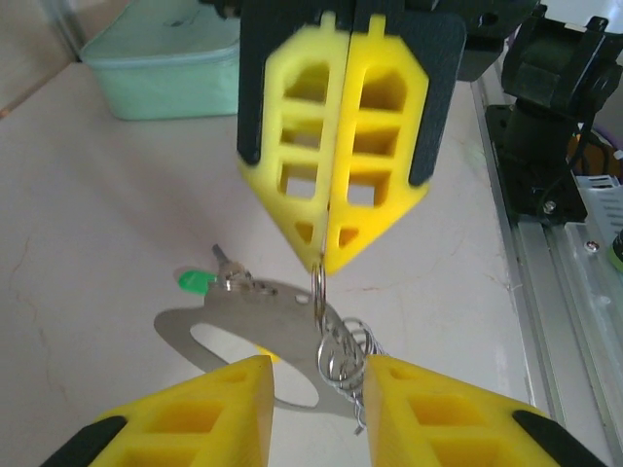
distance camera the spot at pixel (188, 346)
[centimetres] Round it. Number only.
31
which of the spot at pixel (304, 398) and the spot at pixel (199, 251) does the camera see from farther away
spot at pixel (199, 251)
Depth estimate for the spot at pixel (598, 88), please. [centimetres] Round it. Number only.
31
